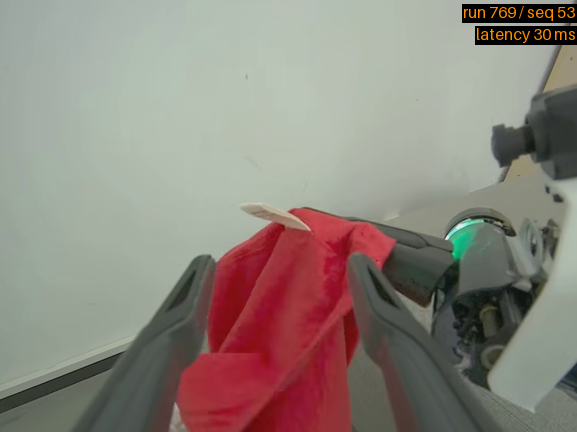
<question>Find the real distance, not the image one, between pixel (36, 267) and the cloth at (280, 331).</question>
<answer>22.2 in</answer>
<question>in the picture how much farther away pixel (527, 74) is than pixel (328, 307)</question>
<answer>48.0 in</answer>
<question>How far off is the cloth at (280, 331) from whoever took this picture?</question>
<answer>6.2 in</answer>
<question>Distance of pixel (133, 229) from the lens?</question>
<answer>24.1 in</answer>
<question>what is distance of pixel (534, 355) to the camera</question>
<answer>4.6 in</answer>
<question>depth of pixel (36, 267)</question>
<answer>20.8 in</answer>
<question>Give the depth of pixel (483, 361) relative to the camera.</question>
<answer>5.6 in</answer>
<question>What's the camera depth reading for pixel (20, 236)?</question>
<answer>19.5 in</answer>
